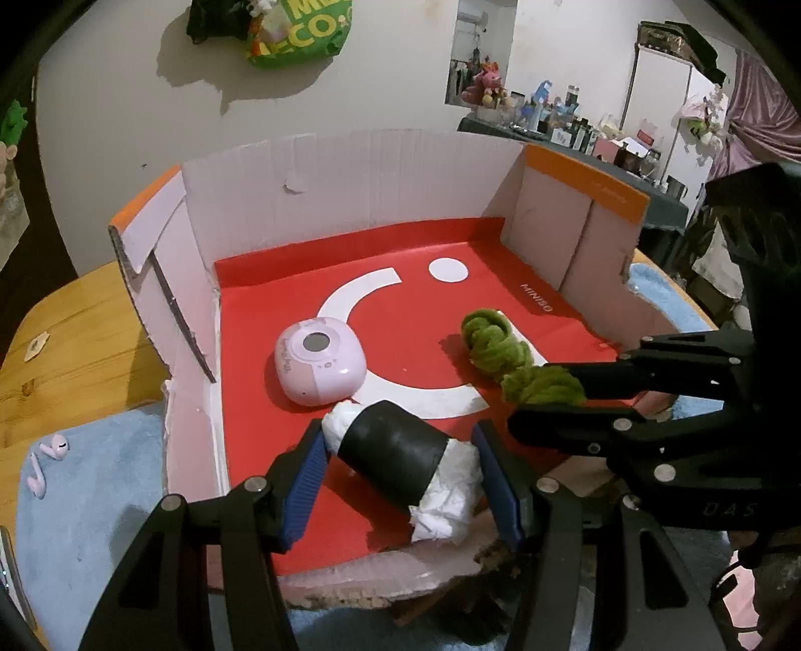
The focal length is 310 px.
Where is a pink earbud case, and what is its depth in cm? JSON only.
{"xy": [320, 362], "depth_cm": 14.0}
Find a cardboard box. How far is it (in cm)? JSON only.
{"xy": [350, 181], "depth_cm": 19.6}
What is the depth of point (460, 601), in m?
0.087
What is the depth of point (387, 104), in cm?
92.2
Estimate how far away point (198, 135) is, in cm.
72.3
